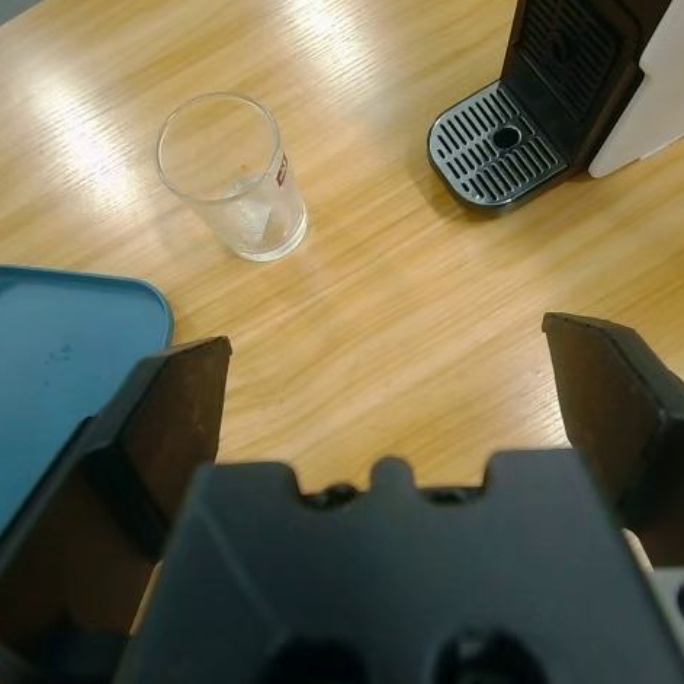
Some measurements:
If a spotlight crossed the photo starting at the right edge, would it light the blue tray @ (39, 344) after or before lighting the centre? Return JSON.
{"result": "after"}
Moving sideways at a steady speed, the drip tray @ (491, 153) would exit the picture slowest by heading which way, right or left? Return JSON.
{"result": "left"}
